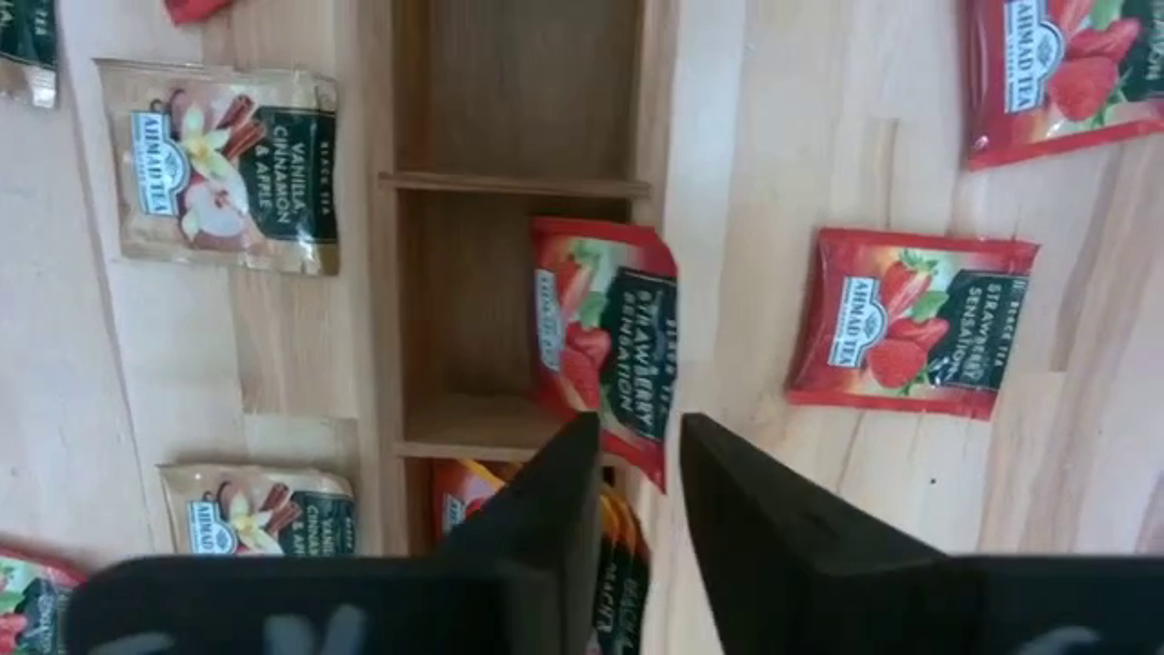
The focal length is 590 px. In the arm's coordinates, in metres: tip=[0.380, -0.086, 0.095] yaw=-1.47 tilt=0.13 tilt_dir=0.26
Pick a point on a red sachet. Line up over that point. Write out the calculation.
Red sachet: pixel (606, 341)
Going straight down, the gripper lands at: (629, 366)
Offset right in the picture ≈ -0.006 m
Offset up in the picture ≈ 0.004 m
Picture right, in the arm's axes = (cos(yaw), sin(yaw)) = (cos(-1.47), sin(-1.47)) = (0.101, -0.995)
Picture up, in the arm's axes = (-sin(yaw), cos(yaw)) = (0.995, 0.101)
Move = offset right × picture right + offset up × picture up = -0.006 × (0.101, -0.995) + 0.004 × (0.995, 0.101) = (0.003, 0.006) m
Goal = tip + move = (0.380, -0.086) + (0.003, 0.006) = (0.383, -0.080) m
Distance to move = √(0.003² + 0.006²) = 0.007 m
Lined up before the move (within 0.02 m)? 0.007 < 0.02, so yes
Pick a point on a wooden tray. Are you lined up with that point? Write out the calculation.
Wooden tray: pixel (381, 312)
Going straight down, the gripper lands at: (629, 366)
Offset right in the picture ≈ -0.067 m
Offset up in the picture ≈ 0.011 m
Picture right, in the arm's axes = (cos(yaw), sin(yaw)) = (cos(-1.47), sin(-1.47)) = (0.101, -0.995)
Picture up, in the arm's axes = (-sin(yaw), cos(yaw)) = (0.995, 0.101)
Move = offset right × picture right + offset up × picture up = -0.067 × (0.101, -0.995) + 0.011 × (0.995, 0.101) = (0.004, 0.068) m
Goal = tip + move = (0.380, -0.086) + (0.004, 0.068) = (0.384, -0.018) m
Distance to move = √(0.004² + 0.068²) = 0.068 m
Lined up (within 0.02 m)? 0.068 ≥ 0.02, so no
